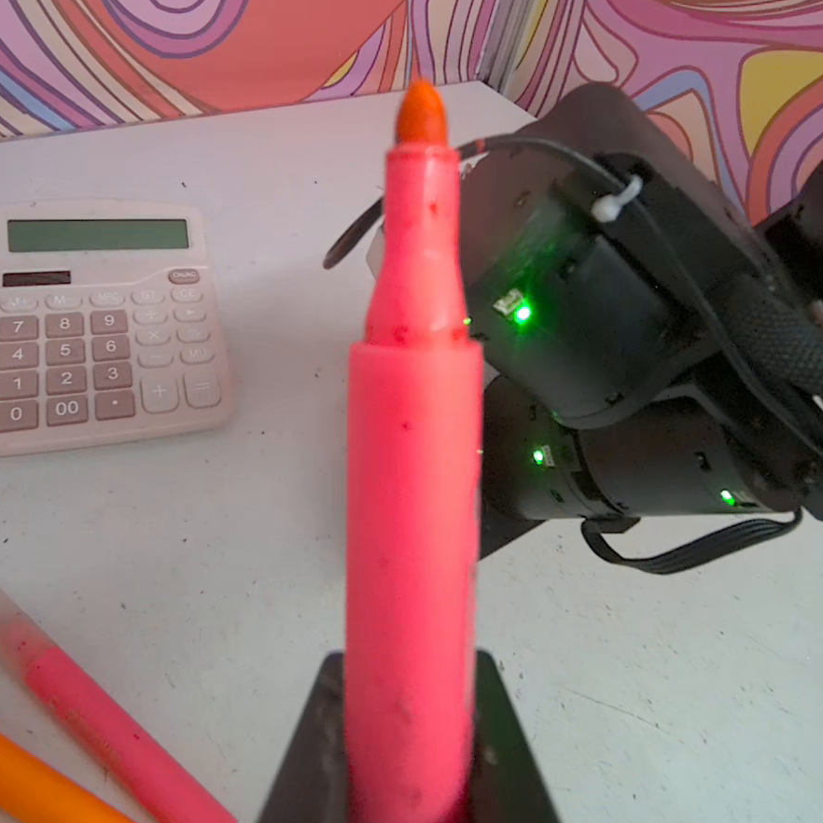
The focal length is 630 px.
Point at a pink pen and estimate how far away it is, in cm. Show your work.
Position in the image: (415, 361)
Edge pixels: (348, 493), (476, 495)
Size in pixels = sqrt((476 - 348)**2 + (495 - 493)**2) = 128 px
Actual size ~ 1.4 cm
Depth = focal length * actual size / size in pixels = 630 * 1.4 / 128 = 6.9 cm
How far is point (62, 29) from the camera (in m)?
0.50
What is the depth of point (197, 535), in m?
0.29
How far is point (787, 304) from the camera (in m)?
0.15
